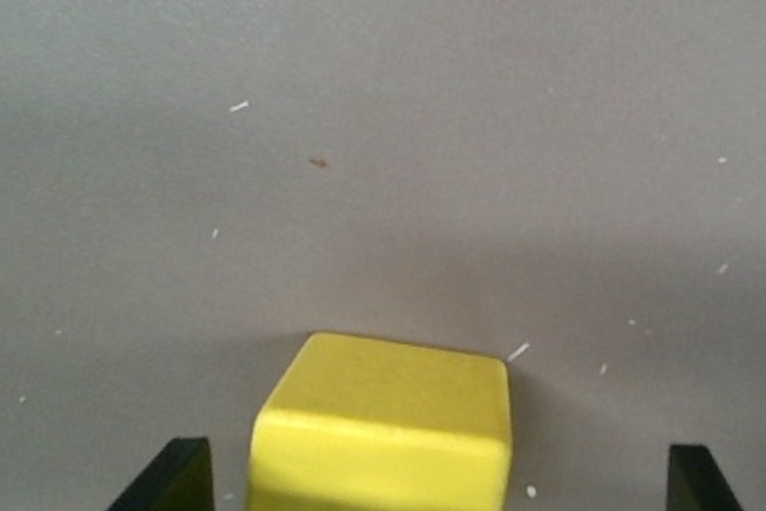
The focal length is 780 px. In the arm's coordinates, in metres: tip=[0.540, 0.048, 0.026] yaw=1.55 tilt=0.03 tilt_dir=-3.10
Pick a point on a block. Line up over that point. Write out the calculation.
Block: pixel (377, 509)
Where the gripper would land: (447, 463)
Gap right in the picture ≈ -0.012 m
Gap up in the picture ≈ -0.002 m
Picture right, in the arm's axes = (cos(yaw), sin(yaw)) = (cos(1.55), sin(1.55)) = (0.021, 1.000)
Picture up, in the arm's axes = (-sin(yaw), cos(yaw)) = (-1.000, 0.021)
Move = gap right × picture right + gap up × picture up = -0.012 × (0.021, 1.000) + (-0.002) × (-1.000, 0.021) = (0.002, -0.012) m
New position = tip + move = (0.540, 0.048) + (0.002, -0.012) = (0.542, 0.036) m
Distance to move = √(0.002² + (-0.012)²) = 0.012 m
Lined up before the move (within 0.02 m)? 0.012 < 0.02, so yes
